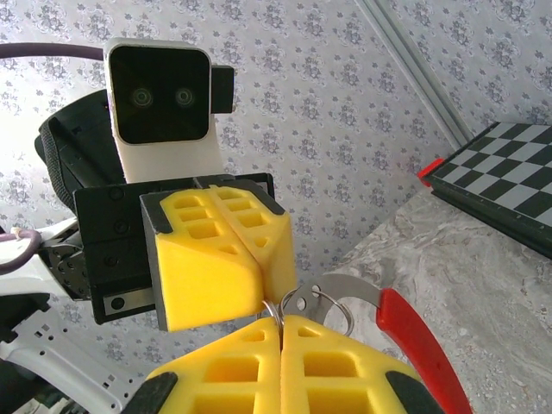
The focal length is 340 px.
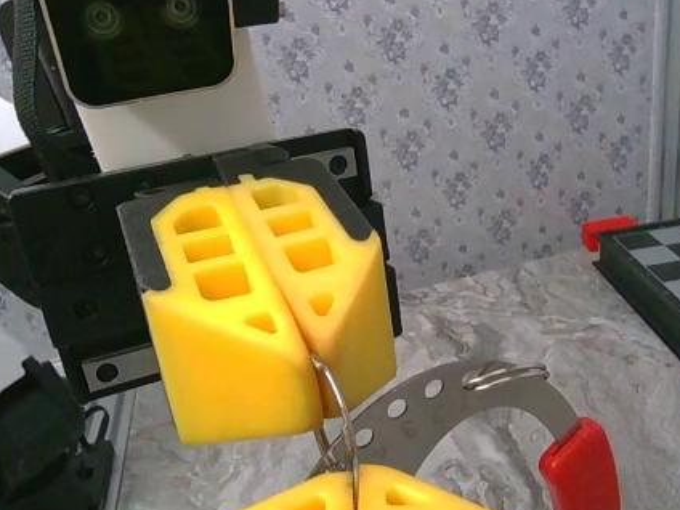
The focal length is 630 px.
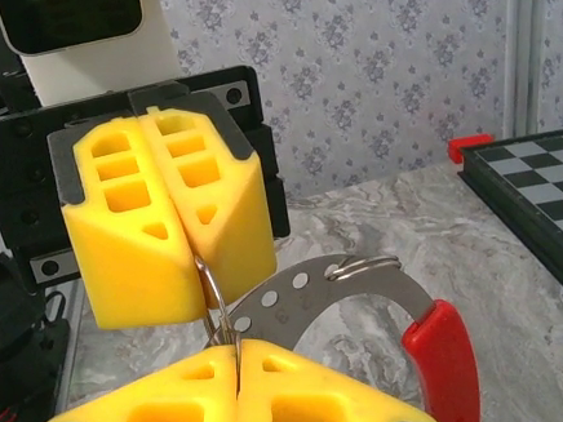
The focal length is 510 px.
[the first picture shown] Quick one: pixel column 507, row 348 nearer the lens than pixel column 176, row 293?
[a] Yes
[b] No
[b]

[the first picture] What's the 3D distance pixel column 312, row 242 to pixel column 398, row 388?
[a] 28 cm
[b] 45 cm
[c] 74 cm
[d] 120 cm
[c]

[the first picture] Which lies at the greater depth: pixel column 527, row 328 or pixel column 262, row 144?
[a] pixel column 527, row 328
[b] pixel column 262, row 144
[b]

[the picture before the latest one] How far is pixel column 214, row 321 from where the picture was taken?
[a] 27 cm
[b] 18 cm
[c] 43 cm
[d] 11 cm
[d]

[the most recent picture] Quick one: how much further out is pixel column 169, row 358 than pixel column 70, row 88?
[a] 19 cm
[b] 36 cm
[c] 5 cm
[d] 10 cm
[b]

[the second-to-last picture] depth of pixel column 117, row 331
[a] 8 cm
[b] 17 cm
[b]

